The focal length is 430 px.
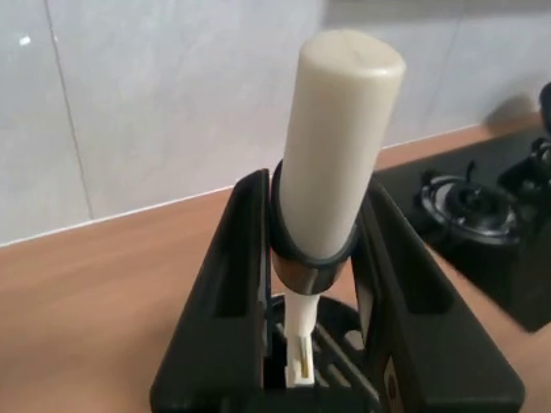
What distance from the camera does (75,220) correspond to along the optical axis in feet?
2.284

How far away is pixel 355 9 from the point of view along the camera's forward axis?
730mm

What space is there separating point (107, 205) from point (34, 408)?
0.335 meters

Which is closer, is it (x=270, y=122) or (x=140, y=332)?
(x=140, y=332)

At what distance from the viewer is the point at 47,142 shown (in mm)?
595

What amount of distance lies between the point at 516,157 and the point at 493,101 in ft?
0.623

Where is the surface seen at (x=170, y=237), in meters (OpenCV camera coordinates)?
(-0.174, 0.050, 0.699)

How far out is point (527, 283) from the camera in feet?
2.226

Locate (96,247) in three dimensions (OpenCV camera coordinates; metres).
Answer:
(-0.279, 0.064, 0.660)

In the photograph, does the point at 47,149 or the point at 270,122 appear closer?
the point at 47,149

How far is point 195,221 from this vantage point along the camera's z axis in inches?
28.99

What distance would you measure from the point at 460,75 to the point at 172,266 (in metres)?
0.764

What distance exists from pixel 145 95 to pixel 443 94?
681 mm

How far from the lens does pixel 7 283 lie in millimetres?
586

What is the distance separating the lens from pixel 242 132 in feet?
2.518

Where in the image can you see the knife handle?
[337,149]

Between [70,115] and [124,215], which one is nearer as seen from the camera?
[70,115]

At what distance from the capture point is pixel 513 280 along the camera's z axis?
26.64 inches
